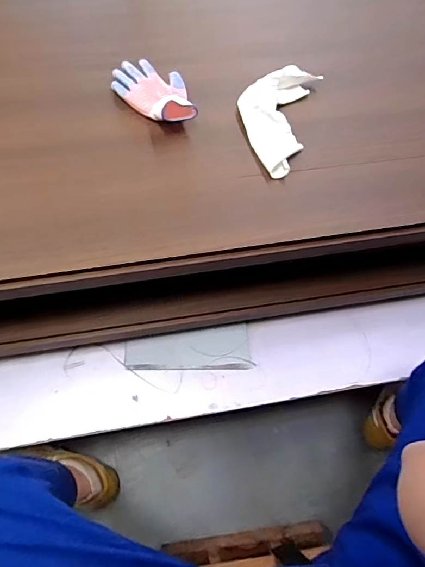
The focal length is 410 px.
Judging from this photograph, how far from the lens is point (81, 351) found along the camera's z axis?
0.773 meters

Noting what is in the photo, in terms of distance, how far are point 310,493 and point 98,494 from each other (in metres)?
0.416

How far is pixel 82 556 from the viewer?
43.9 cm

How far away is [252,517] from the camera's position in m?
0.845

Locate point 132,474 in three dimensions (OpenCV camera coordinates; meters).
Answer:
(-0.165, 0.391, 0.865)

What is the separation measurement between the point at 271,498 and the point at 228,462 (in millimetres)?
106

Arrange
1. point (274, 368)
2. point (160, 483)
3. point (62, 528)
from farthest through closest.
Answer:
1. point (160, 483)
2. point (274, 368)
3. point (62, 528)

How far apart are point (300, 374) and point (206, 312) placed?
0.211 metres

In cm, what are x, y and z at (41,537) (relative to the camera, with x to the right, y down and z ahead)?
(-17.5, 25.8, 43.1)

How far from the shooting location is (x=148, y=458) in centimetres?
87.5

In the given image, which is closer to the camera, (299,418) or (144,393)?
(144,393)

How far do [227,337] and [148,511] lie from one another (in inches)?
15.46

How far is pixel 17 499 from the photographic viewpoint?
44.7cm

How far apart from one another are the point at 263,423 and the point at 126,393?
0.310 metres

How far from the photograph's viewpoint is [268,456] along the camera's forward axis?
2.856 ft

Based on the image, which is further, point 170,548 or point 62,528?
point 170,548

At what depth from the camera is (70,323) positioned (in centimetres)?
78.6

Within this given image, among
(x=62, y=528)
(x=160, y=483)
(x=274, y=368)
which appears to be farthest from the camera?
(x=160, y=483)

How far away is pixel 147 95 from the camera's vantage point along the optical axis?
2.319 ft

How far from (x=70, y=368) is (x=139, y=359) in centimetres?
12.6

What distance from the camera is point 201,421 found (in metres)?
0.886

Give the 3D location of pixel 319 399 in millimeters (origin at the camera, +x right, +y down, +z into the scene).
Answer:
(231, 249, 907)

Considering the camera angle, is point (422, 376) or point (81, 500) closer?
point (422, 376)
